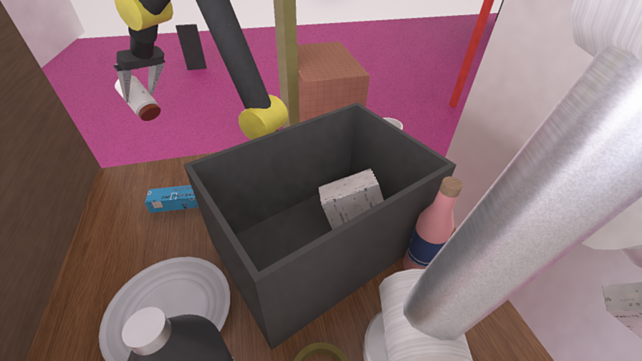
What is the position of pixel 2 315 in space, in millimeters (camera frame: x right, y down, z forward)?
(-478, 203, 465)

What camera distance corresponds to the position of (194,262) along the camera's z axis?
23.93 inches

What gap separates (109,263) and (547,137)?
73.8 cm

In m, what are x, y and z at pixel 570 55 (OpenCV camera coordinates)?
(0.558, -0.280, 0.693)

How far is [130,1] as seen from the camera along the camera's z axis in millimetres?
610

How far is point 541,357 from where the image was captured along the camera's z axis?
512 mm

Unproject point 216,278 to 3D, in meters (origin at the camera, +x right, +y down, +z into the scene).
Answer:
(-0.197, 0.186, 0.585)

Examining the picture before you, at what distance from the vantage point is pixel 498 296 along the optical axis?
29.1cm

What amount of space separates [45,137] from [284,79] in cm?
158.8

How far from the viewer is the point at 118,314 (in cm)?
53.5

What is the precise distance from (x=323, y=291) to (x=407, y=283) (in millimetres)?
141

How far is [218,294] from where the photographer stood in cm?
56.5

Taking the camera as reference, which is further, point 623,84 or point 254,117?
point 254,117

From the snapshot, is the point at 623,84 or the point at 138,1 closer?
the point at 623,84

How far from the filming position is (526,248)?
0.812 ft

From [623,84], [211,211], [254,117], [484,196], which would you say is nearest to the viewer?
[623,84]

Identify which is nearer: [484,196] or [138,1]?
[484,196]

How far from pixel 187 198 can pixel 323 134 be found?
34.7cm

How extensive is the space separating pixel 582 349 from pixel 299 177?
835mm

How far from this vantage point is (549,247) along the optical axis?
24.0 cm

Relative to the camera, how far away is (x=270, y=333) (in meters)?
0.470

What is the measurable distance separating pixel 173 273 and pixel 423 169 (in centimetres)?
51.9

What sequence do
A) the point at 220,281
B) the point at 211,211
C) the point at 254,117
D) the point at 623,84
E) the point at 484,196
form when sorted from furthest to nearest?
1. the point at 254,117
2. the point at 220,281
3. the point at 211,211
4. the point at 484,196
5. the point at 623,84
